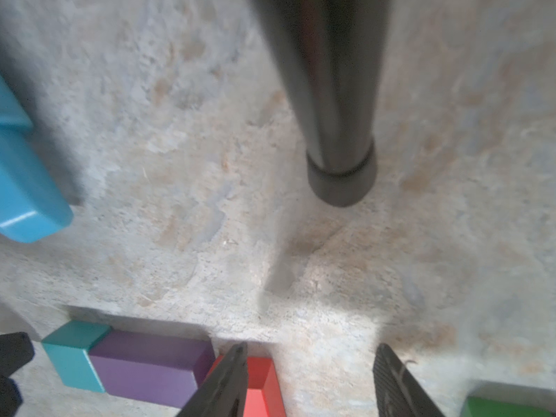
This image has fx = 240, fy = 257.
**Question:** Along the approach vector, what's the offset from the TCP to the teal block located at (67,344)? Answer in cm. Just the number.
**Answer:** 1.7

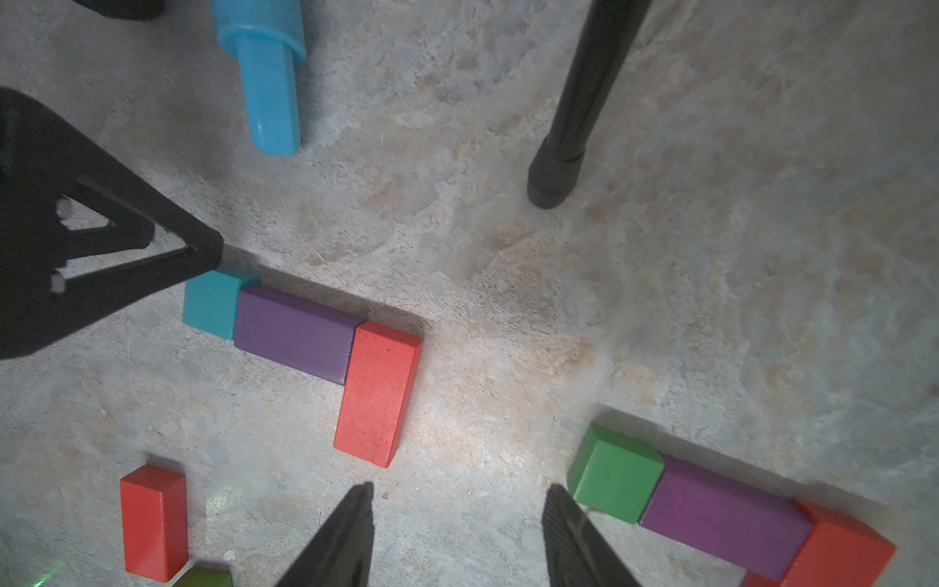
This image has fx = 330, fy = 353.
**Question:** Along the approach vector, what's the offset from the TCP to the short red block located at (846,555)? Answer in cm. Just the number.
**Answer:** 1.6

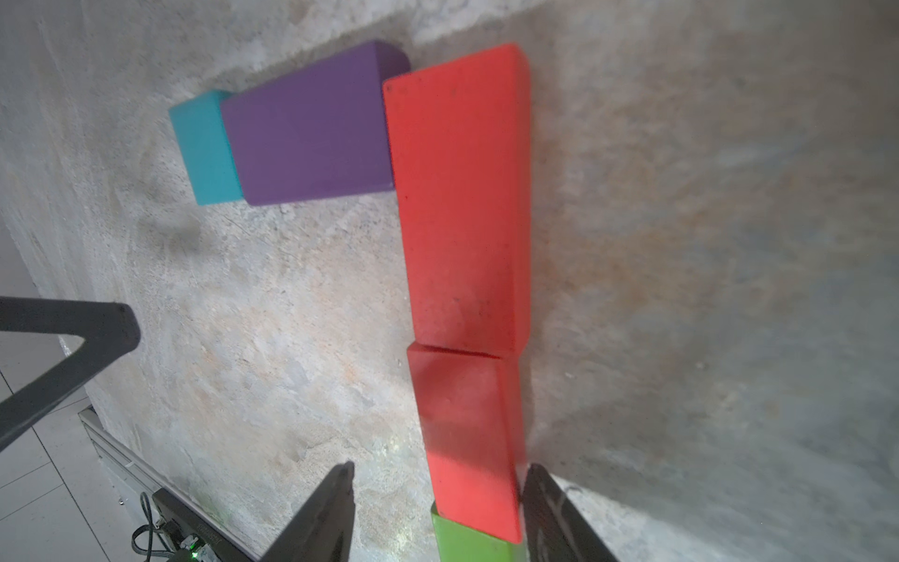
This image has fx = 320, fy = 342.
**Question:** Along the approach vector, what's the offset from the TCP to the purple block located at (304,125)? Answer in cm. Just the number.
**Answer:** 3.2

